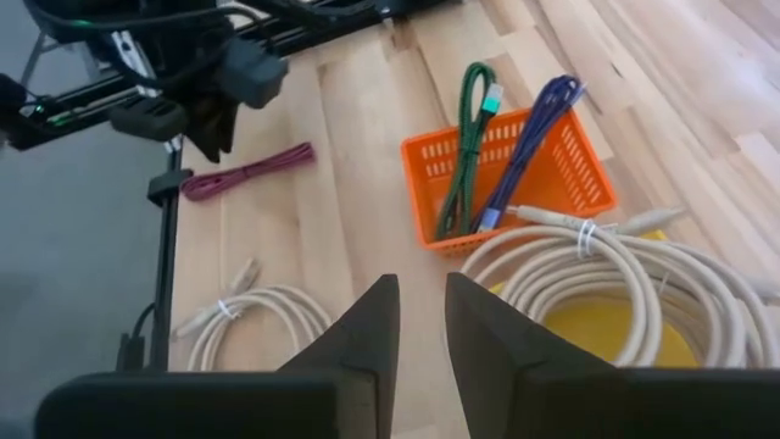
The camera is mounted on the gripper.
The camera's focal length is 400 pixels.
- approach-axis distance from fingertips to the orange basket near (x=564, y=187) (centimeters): 26
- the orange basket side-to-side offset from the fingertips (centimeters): right: 15
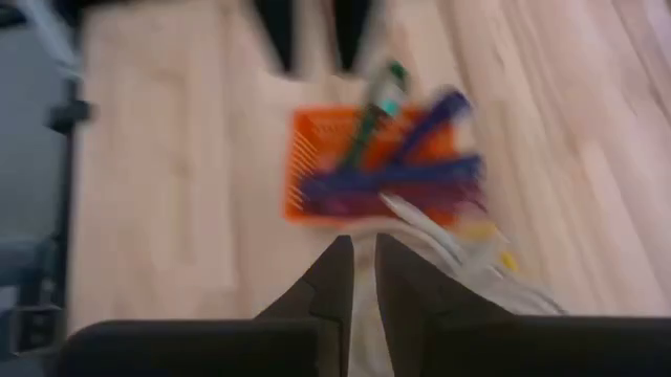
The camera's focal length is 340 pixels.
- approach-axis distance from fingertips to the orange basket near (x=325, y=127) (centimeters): 26
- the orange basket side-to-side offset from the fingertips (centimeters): left: 2
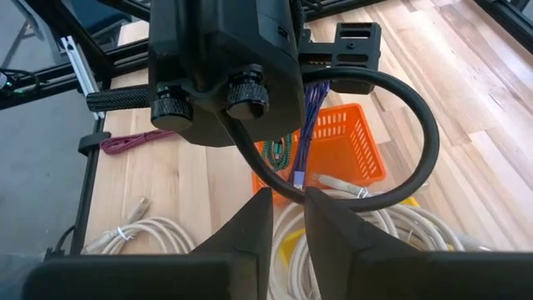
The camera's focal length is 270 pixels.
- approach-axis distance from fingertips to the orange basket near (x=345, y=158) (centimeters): 26
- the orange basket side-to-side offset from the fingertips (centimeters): right: 10
